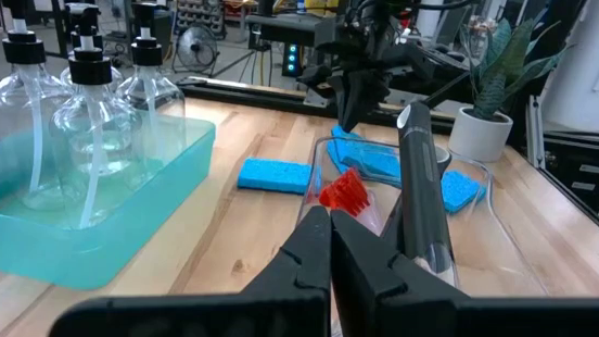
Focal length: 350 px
spatial distance the surface at (314, 113) to the surface at (497, 194) (centimetres) ... 33.8
the surface at (341, 203) z distance from camera (centimetres) ... 35.0
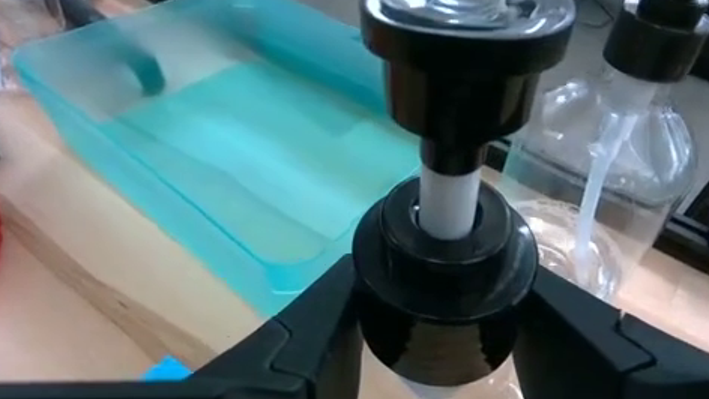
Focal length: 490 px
spatial distance the surface at (29, 330) to the surface at (308, 65) (centimetres) ... 26.4
the surface at (140, 213) z distance from camera (centimetres) ... 30.9
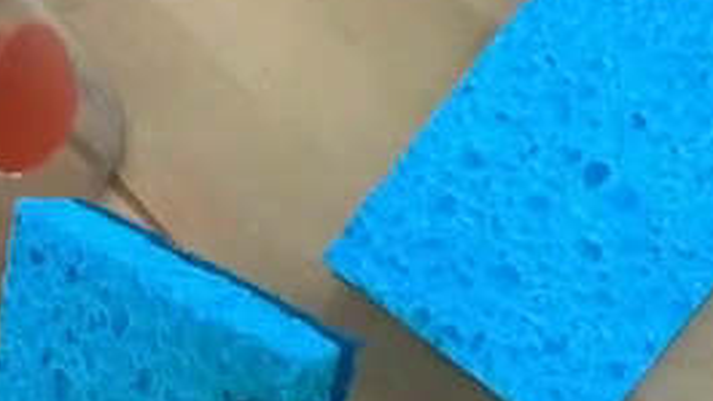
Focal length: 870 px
spatial distance the surface at (386, 208) to the surface at (238, 1) (centimetres) ... 7.6
the surface at (531, 337) z distance from camera (centimetres) ... 16.6
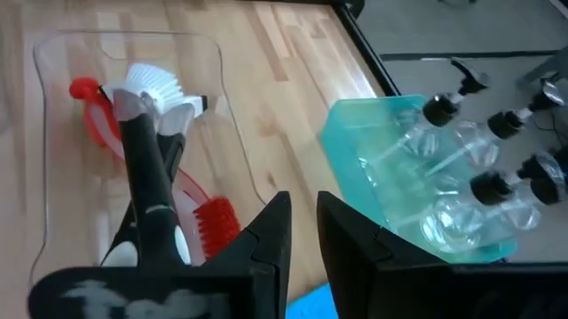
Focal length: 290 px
spatial distance the surface at (343, 287) to the surface at (64, 143) (centimetres) ... 36.0
the surface at (453, 150) z distance from camera (centimetres) ... 36.0
